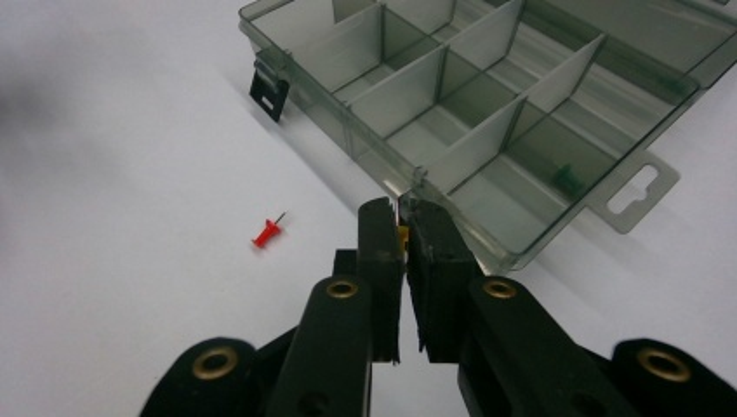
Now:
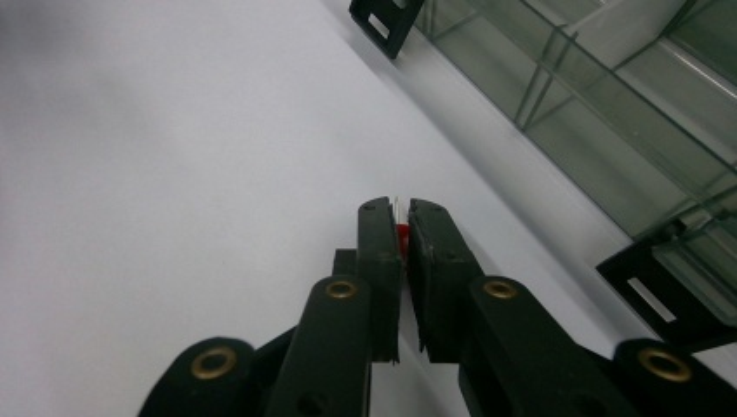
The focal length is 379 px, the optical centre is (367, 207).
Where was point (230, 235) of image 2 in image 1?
[169, 234]
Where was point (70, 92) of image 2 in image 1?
[56, 152]
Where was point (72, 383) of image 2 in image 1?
[58, 333]
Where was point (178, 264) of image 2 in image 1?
[134, 255]
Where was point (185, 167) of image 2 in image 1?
[139, 195]
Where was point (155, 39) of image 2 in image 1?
[119, 115]
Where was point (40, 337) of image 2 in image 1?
[35, 309]
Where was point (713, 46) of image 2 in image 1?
[457, 108]
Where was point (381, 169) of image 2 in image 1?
[268, 188]
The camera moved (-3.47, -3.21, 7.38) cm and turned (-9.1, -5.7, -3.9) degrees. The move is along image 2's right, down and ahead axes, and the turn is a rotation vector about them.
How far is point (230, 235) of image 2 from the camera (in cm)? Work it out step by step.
Same point in image 1: (169, 234)
Lens distortion: small
Without the rotation = (169, 234) rotated by (9.1, 5.7, 3.9) degrees = (215, 162)
Disparity in y = 162 − 235 = -73 px
Pixels from centre = 162 − 207 = -45 px
Depth = (focal length × move down − pixels from centre × move ahead) ÷ disparity = (379 × (-3.21) − (-45) × 7.38) ÷ (-73) = (-1216.59 − (-332.1)) ÷ (-73) = -884.49 ÷ (-73) = 12.1 cm
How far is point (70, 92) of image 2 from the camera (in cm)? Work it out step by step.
Same point in image 1: (56, 152)
Lens distortion: small
Without the rotation = (56, 152) rotated by (9.1, 5.7, 3.9) degrees = (110, 76)
Disparity in x = 110 − 70 = 40 px
Pixels from centre = 110 − 367 = -257 px
Depth = (focal length × move right − pixels from centre × move ahead) ÷ disparity = (379 × (-3.47) − (-257) × 7.38) ÷ 40 = (-1315.13 − (-1896.66)) ÷ 40 = 581.53 ÷ 40 = 14.5 cm
